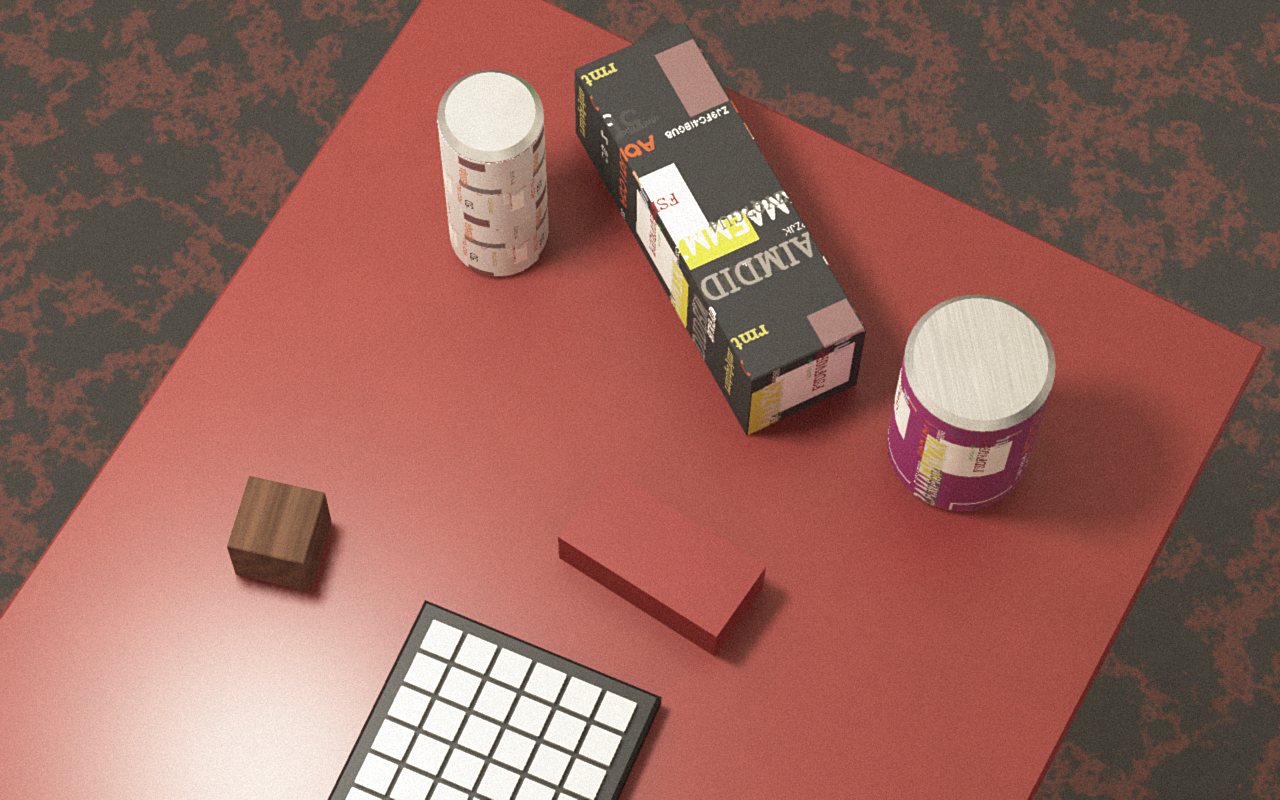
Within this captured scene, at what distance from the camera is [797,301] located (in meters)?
1.52

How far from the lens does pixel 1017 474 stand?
1528 millimetres

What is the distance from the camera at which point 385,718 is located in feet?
4.87

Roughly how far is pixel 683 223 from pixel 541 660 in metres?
0.24

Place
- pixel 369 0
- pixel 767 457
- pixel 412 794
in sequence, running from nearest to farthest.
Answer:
pixel 412 794 → pixel 767 457 → pixel 369 0

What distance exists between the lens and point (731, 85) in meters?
2.57

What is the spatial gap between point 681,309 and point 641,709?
8.77 inches

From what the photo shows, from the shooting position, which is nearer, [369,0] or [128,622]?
[128,622]

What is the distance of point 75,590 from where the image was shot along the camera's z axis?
60.03 inches

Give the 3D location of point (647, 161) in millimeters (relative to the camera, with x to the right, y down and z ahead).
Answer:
(4, -124, 1551)

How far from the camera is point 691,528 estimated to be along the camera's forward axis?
1.51 m

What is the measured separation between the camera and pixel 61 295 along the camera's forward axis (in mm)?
2483

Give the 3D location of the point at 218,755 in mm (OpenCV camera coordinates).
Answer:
(-210, 177, 1489)

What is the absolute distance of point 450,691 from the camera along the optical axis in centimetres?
148.6

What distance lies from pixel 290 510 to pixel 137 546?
0.300 ft

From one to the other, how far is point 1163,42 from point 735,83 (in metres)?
0.37

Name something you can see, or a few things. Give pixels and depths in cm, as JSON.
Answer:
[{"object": "can", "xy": [969, 401], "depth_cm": 145.2}]
